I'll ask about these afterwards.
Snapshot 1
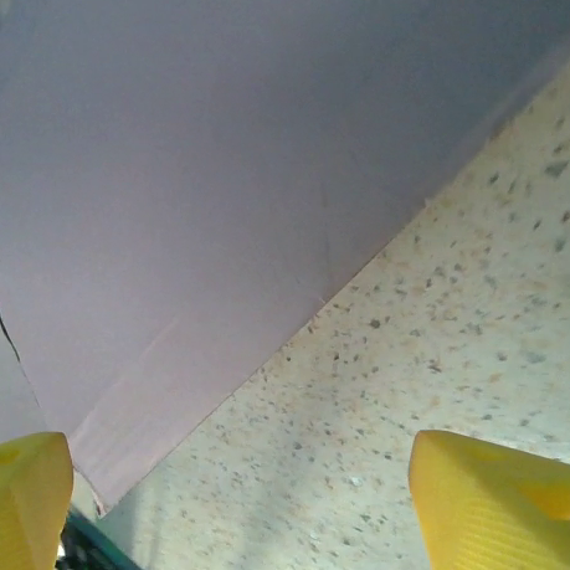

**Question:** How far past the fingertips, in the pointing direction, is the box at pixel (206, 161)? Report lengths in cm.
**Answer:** Around 7.2 cm forward.

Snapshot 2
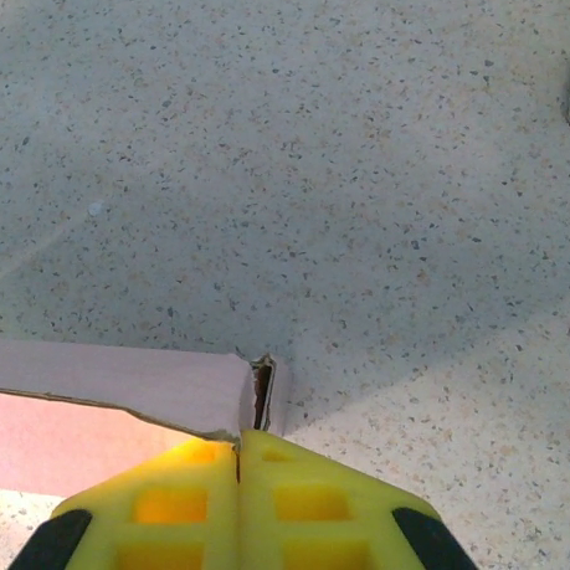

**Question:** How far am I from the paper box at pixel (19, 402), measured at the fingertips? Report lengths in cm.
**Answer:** Something like 4.4 cm.

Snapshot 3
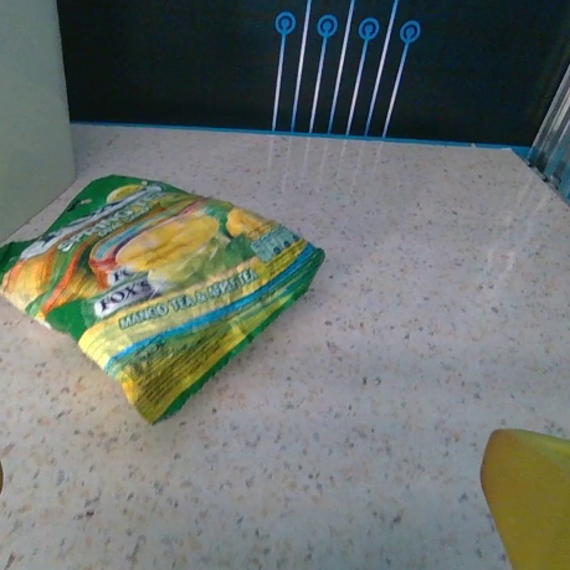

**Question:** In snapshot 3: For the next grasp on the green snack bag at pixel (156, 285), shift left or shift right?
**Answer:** Left, that's it.

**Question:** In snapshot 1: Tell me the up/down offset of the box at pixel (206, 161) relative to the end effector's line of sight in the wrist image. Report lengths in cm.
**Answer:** The box at pixel (206, 161) is 4.0 cm up.

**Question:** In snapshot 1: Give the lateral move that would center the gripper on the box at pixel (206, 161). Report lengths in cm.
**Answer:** About 0.9 cm to the left.

